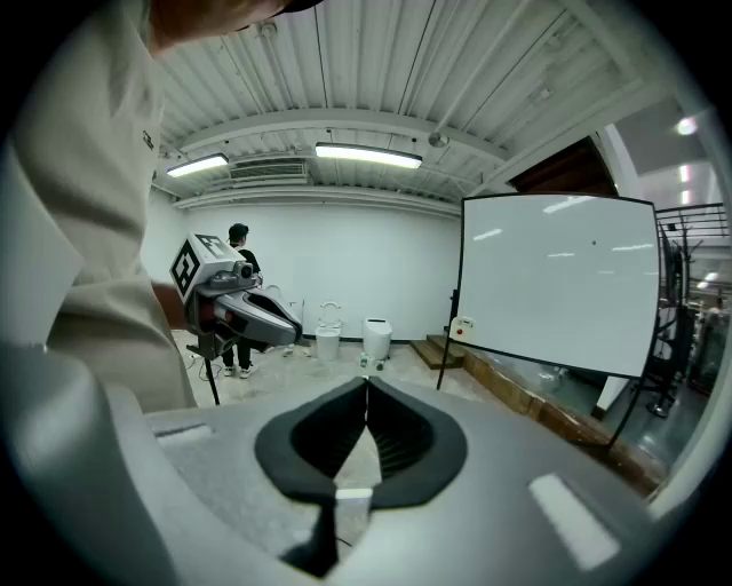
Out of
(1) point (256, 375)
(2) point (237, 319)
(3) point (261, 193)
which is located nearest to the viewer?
(2) point (237, 319)

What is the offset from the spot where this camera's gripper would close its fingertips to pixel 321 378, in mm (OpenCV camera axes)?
(-532, 969, 1758)

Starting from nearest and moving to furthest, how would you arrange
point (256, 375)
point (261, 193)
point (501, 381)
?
point (501, 381) < point (256, 375) < point (261, 193)

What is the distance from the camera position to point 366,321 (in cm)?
275.3

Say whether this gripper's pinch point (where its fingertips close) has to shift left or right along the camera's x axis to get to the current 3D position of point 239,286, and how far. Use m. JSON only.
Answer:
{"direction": "left", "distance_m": 0.164}

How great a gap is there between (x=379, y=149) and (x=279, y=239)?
2219 mm

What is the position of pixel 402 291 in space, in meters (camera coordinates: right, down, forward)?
(0.626, -0.002, 3.116)

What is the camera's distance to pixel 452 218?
3.023 meters

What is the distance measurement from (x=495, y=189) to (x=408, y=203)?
1.388m

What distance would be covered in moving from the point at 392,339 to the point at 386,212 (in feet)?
7.767

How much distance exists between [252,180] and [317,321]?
265.0 cm

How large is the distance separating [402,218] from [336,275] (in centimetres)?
159.2

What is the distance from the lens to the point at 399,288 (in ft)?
10.200

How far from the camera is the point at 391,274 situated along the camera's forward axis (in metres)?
3.072

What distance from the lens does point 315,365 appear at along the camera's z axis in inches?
84.09

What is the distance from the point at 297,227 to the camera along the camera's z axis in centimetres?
284.8

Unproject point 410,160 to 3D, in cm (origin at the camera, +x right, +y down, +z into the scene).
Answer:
(47.4, -147.0, 163.8)

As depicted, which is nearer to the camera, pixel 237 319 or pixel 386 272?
pixel 237 319

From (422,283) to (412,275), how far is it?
0.254 metres

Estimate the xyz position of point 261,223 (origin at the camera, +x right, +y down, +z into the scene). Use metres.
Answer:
(-1.970, -1.252, 2.772)

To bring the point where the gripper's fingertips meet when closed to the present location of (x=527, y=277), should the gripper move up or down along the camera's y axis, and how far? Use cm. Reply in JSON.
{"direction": "up", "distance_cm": 12.4}

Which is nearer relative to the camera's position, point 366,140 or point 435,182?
point 366,140

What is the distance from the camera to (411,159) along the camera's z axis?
1.612 meters

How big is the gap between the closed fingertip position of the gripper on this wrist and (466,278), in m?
1.023

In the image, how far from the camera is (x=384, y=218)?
297.7cm

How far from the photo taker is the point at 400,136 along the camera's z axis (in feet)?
5.335

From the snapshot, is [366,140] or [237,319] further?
[366,140]
